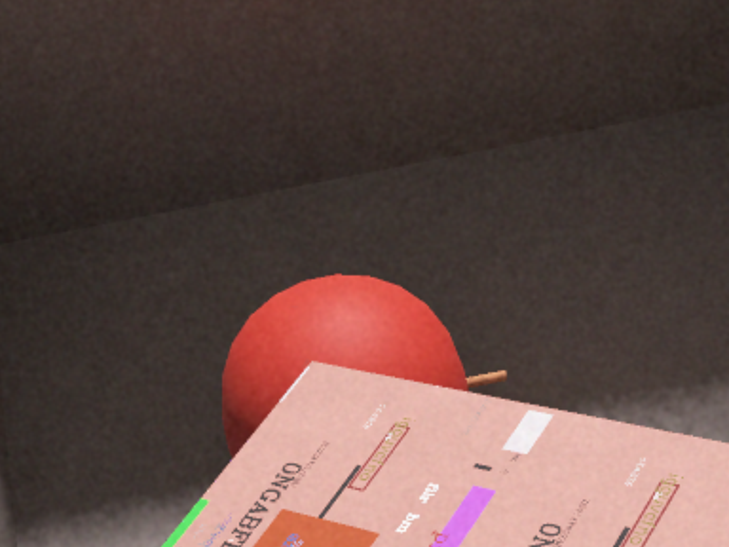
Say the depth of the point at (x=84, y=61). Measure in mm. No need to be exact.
It's about 481 mm away.
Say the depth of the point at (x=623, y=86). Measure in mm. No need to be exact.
It's about 532 mm away.
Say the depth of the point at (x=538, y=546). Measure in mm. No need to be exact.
It's about 355 mm away.
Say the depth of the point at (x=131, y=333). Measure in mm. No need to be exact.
It's about 519 mm away.
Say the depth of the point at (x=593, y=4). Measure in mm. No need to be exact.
It's about 500 mm away.
